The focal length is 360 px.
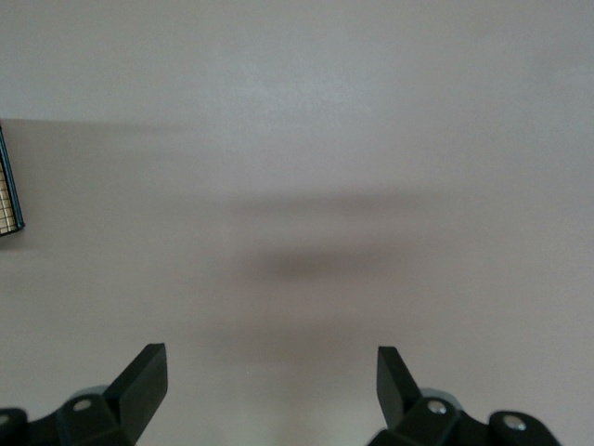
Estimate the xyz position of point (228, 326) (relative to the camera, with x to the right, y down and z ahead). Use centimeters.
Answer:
(-11.0, 16.0, 56.1)

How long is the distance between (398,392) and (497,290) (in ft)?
1.668

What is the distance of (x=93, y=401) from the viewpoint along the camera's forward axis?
0.354 ft

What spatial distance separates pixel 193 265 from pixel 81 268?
0.567ft

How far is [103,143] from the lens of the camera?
0.501 metres

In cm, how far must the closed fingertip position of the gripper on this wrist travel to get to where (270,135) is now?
38.1

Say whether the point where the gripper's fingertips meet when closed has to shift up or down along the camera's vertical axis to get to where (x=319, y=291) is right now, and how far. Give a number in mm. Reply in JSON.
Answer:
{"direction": "down", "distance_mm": 42}

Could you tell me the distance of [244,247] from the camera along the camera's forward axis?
1.747 feet

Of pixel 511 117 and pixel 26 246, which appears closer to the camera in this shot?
pixel 511 117

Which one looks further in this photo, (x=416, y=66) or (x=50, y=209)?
(x=50, y=209)

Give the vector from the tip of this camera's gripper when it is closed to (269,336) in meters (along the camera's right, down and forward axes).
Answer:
(-0.036, 0.117, 0.401)

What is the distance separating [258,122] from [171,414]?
1.632 feet

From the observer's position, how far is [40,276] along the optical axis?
545 mm

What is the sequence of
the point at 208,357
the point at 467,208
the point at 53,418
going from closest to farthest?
the point at 53,418, the point at 467,208, the point at 208,357

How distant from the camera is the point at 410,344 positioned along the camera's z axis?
0.566 meters

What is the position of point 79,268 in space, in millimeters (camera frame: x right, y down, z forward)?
(-335, 68, 542)

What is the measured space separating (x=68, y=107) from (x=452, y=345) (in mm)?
667

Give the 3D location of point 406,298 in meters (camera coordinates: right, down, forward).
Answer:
(0.163, 0.114, 0.549)

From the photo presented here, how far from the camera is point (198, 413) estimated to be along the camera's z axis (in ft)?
1.956

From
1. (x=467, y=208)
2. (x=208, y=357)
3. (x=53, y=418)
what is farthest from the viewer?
(x=208, y=357)

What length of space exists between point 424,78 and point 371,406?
20.15 inches

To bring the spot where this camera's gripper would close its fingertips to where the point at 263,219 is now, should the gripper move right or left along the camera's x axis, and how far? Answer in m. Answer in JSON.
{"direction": "left", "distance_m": 0.042}

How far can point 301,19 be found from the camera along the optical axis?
465 millimetres

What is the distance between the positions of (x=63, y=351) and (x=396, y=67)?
664 mm

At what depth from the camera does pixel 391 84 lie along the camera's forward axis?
1.579ft

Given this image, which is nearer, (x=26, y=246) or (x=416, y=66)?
(x=416, y=66)

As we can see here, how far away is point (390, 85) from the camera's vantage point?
48.2 cm
